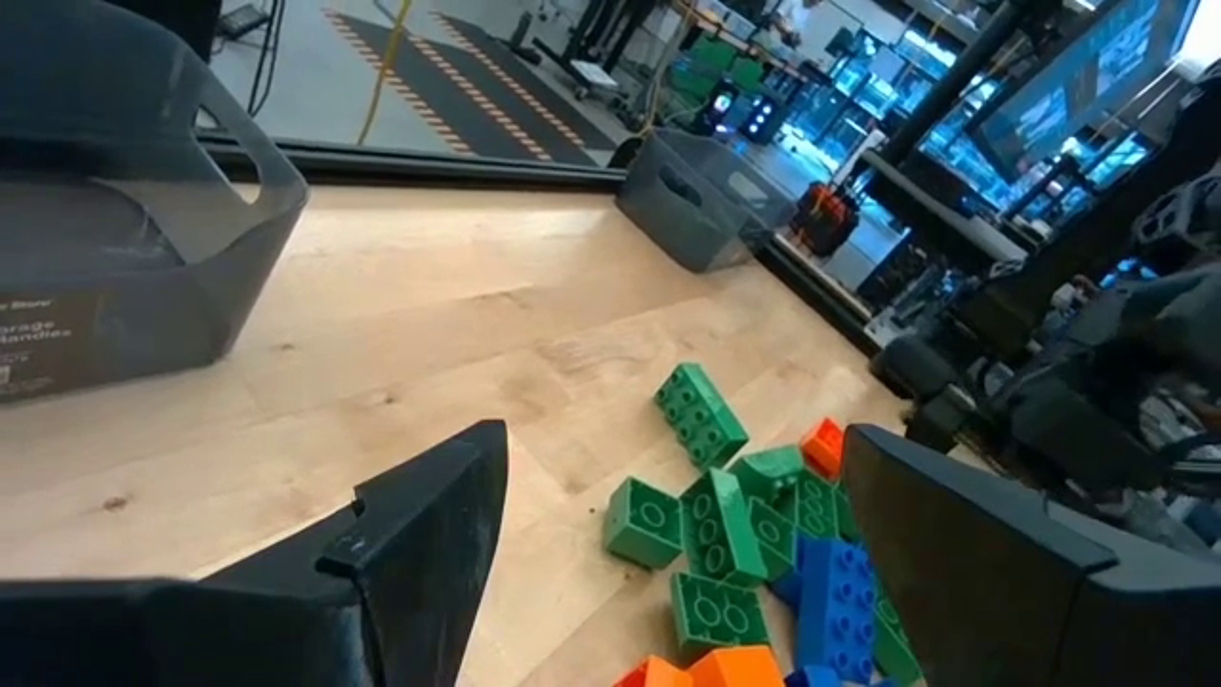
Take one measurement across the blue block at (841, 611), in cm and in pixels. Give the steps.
Physical span ≈ 3.7 cm
Edges: (800, 608), (872, 614)
Span in the image = √((872 - 800)² + (614 - 608)²) = 72 px
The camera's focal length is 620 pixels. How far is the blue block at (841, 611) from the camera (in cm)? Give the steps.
Depth = focal length · physical span / span in the image = 620 · 3.7 / 72 = 31.9 cm
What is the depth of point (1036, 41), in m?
1.161
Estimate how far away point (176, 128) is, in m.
0.279
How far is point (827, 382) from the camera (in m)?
0.616
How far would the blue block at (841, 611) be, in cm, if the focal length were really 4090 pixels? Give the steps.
Depth = focal length · physical span / span in the image = 4090 · 3.7 / 72 = 210.2 cm
